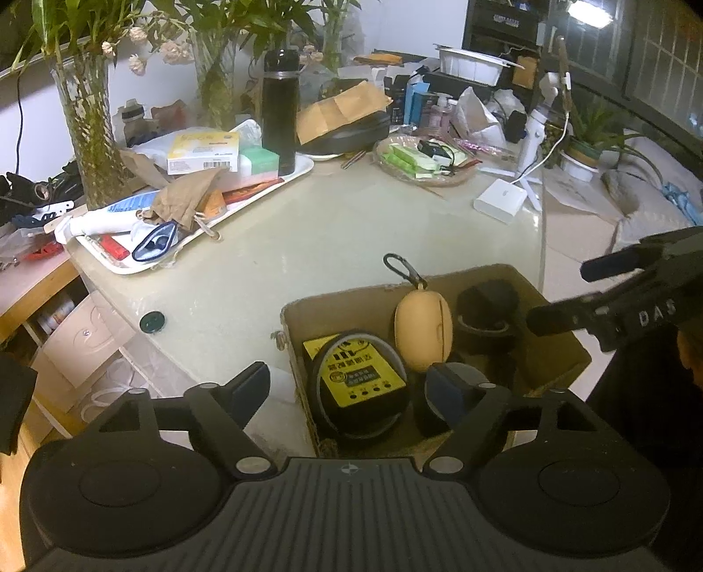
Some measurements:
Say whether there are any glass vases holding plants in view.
Yes
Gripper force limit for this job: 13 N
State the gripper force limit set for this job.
13 N
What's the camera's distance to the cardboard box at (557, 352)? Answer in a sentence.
It's roughly 9.8in from the lens.
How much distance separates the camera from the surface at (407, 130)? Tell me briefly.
Depth: 30.8in.
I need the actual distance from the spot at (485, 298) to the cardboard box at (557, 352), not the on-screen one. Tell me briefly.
About 3.4in, straight-line.
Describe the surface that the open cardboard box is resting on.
A glossy, pale tabletop
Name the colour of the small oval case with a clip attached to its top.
Tan or orange-yellow
